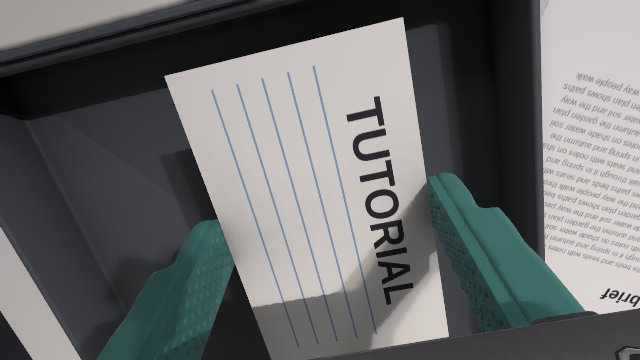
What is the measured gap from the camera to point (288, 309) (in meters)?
0.166

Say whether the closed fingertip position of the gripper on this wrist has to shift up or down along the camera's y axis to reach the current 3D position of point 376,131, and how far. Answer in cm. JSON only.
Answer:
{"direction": "up", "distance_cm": 3.1}

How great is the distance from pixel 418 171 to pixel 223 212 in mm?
71

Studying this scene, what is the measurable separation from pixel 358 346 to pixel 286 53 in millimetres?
122

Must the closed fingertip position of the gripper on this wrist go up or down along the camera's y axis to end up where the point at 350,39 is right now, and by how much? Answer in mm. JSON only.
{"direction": "up", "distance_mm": 58}

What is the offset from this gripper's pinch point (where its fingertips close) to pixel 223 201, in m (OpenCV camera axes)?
(-0.037, -0.008, -0.005)

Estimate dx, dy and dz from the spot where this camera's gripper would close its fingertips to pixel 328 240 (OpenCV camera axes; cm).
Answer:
(0.1, 0.7, 0.1)

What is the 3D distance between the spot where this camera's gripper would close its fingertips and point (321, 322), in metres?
0.046

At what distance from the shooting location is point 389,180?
0.467 ft

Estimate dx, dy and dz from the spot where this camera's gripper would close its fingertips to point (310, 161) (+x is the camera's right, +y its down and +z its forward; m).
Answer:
(-0.005, -0.022, -0.012)

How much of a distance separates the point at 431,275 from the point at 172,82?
0.381ft

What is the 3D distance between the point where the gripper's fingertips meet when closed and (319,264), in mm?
18

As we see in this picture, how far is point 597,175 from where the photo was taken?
238 millimetres

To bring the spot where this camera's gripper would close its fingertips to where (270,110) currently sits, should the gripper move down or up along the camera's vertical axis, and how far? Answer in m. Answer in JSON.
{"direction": "up", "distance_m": 0.038}

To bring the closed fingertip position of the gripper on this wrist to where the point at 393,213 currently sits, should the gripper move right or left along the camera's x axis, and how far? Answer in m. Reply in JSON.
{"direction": "right", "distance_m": 0.024}

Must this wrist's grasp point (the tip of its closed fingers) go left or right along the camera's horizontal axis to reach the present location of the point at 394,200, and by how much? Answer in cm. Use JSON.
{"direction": "right", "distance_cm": 2.4}

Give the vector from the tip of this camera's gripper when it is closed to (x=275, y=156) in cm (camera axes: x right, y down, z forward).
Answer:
(-1.7, -2.3, -1.2)

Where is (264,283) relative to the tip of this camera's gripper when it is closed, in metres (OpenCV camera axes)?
(-0.024, 0.025, 0.009)

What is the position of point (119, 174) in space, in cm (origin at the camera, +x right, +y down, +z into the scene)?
(-11.0, -0.3, 22.4)

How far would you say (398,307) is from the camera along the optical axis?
0.164 m
